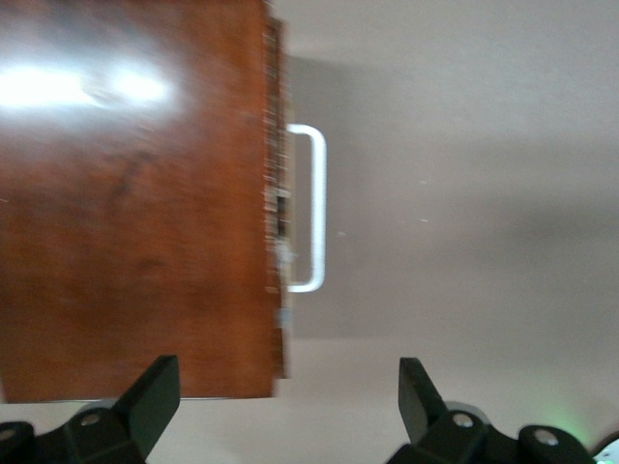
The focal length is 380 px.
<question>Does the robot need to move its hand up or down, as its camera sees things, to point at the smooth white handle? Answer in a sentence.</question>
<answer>Going by the hand-eye camera, the hand must shift toward the smooth white handle up.</answer>
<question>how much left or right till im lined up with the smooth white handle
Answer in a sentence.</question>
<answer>Relative to the jaws, the side-to-side position of the smooth white handle is 0.8 inches right.</answer>
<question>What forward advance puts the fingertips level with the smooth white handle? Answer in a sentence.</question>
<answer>Ignoring sideways offset, the smooth white handle is ahead of the fingertips along the gripper's pointing direction by 14.2 inches.</answer>
